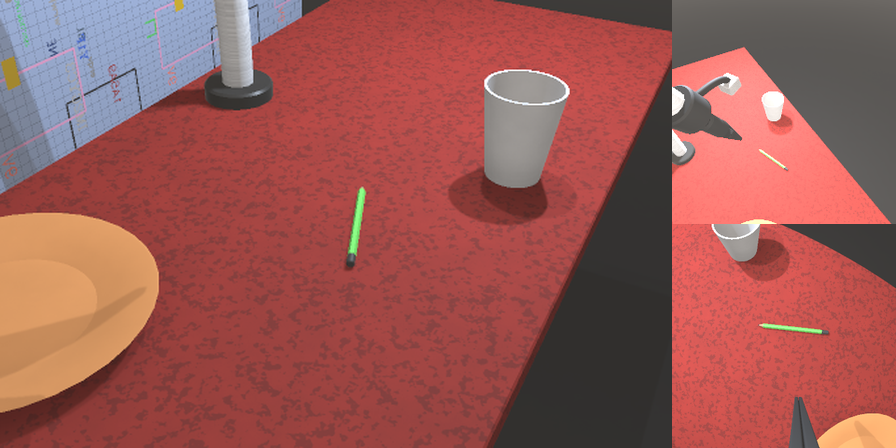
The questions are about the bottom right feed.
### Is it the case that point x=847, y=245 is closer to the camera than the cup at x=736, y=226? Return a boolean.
False

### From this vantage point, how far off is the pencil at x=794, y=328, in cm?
38.5 cm

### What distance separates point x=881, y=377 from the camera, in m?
0.392 m

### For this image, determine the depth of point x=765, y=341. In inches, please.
15.2 in

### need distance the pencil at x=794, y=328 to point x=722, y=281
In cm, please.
17.5 cm

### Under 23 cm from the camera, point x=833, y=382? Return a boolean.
False

